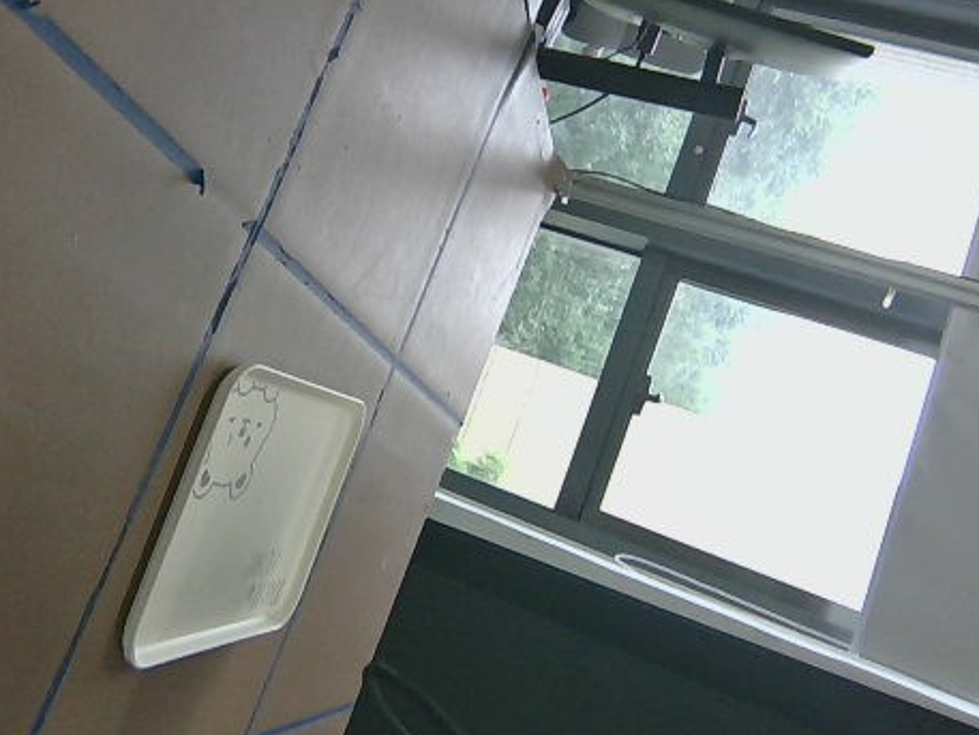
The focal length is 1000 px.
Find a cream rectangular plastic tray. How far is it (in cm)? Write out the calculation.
Location: (266, 470)
Opposite edges: (196, 653), (301, 381)
Size in pixels = √((301 - 196)² + (653 - 381)²) = 292 px
Physical size ≈ 22.7 cm
Distance = focal length × physical size / size in pixels = 1000 × 22.7 / 292 = 77.7 cm
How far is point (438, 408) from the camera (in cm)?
126.4
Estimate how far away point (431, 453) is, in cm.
130.2
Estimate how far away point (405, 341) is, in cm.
105.4
